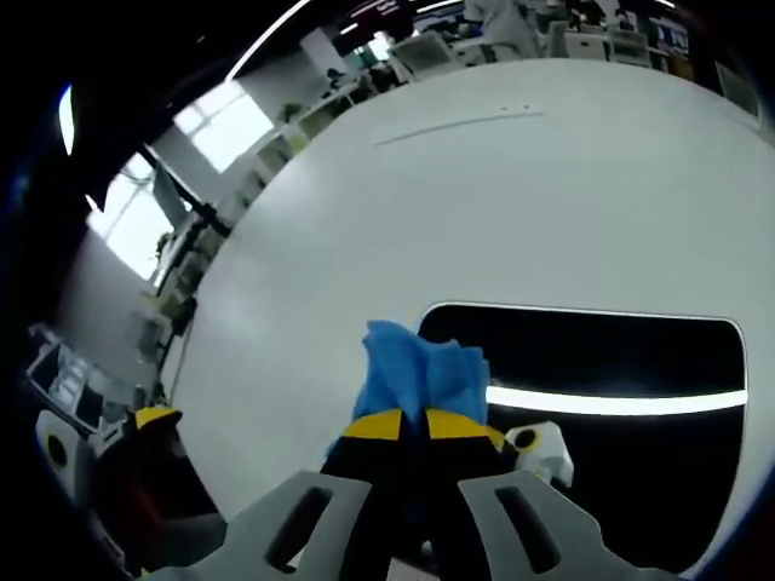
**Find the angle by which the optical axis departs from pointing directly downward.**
45 deg

